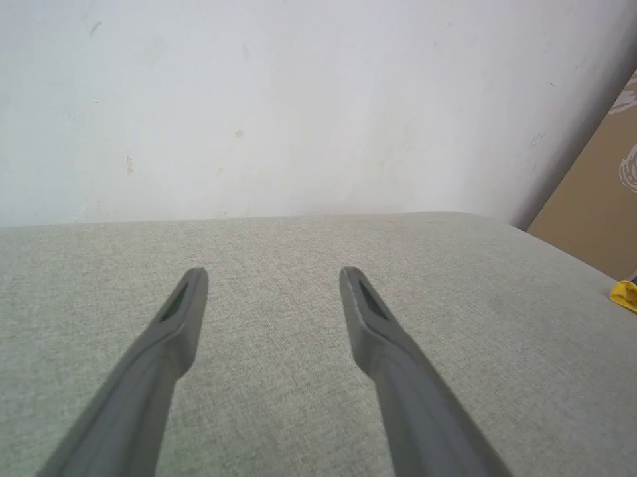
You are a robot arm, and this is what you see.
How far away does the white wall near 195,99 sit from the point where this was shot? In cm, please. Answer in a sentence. The white wall near 195,99 lies at roughly 34.8 centimeters from the camera.
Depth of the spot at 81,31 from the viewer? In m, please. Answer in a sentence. Measured from the camera, the spot at 81,31 is 0.261 meters away.
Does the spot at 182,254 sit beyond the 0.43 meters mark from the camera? No
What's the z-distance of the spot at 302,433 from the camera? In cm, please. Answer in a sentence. The estimated depth of the spot at 302,433 from the camera is 13.1 centimeters.
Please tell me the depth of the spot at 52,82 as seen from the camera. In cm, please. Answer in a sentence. Measured from the camera, the spot at 52,82 is 27.0 centimeters away.
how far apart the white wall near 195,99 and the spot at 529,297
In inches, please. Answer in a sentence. distance from the white wall near 195,99 to the spot at 529,297 is roughly 14.8 inches
